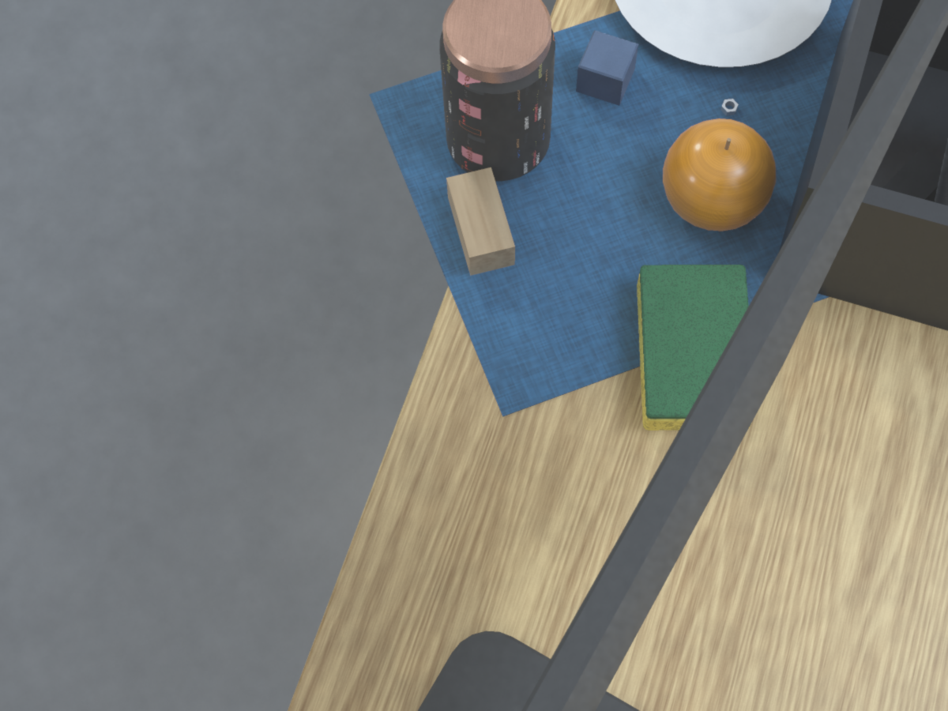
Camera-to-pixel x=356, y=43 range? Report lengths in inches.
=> 77.7 inches
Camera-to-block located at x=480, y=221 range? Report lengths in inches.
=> 34.9 inches
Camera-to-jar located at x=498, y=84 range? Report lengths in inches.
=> 32.3 inches
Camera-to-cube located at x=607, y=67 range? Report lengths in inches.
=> 36.3 inches
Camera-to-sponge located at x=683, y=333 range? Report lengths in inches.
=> 33.5 inches
